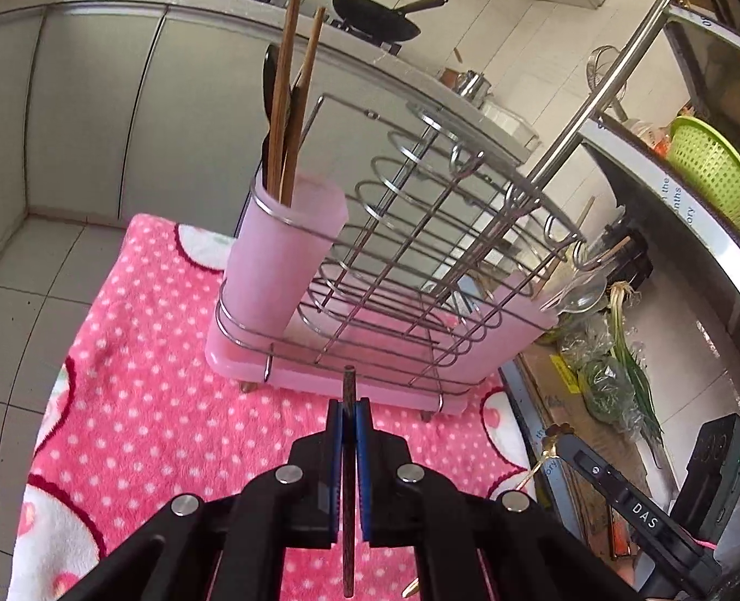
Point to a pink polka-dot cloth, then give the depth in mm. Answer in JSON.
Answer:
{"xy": [146, 392], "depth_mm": 209}

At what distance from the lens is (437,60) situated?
3.831 feet

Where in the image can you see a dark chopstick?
(349,490)

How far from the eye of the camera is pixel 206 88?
0.641 meters

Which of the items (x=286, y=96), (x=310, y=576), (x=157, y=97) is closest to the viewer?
(x=286, y=96)

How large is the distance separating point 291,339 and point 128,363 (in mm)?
139

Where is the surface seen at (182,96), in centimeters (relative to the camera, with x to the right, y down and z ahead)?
(-45.4, -52.6, 63.2)

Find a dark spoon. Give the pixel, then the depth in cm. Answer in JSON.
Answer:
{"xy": [269, 83], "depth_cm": 13.2}

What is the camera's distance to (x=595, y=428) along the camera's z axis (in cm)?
46.8

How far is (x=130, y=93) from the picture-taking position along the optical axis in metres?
0.566

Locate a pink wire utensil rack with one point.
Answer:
(370, 304)

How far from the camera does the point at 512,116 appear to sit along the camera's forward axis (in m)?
0.952

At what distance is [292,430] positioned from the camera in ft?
0.845

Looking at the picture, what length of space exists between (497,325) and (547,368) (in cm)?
34.1

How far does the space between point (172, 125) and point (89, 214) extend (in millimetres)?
416

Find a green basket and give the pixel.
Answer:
(713, 174)

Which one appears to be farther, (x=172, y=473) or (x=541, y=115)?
(x=541, y=115)

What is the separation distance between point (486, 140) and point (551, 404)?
837 millimetres

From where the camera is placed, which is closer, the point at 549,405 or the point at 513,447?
the point at 513,447

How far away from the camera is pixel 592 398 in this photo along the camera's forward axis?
48.0 centimetres

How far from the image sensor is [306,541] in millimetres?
60

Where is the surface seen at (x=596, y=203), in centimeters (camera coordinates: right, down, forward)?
(64.7, -28.7, 77.2)
